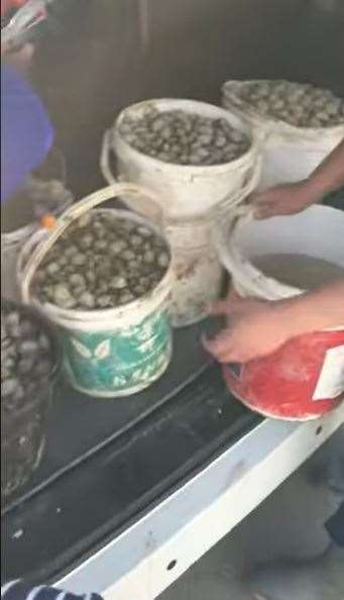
Measured from the camera, the bucket handle at pixel (x=70, y=219) is 8.0 feet away.
From the viewpoint of this photo, the pile of cockle shell at pixel (x=102, y=264) is 8.5 feet away.
The green patterned bucket at pixel (x=110, y=331) lies at roughly 8.7 feet from the camera.
The range from the camera to point (x=332, y=95) is 10.4 feet.
The camera sees point (x=124, y=481) at a depth of 8.6 feet.
Relative to the camera, point (x=128, y=386) sits at a depth of 9.1 feet.
Looking through the camera, point (x=238, y=129) is about 9.5 feet away.
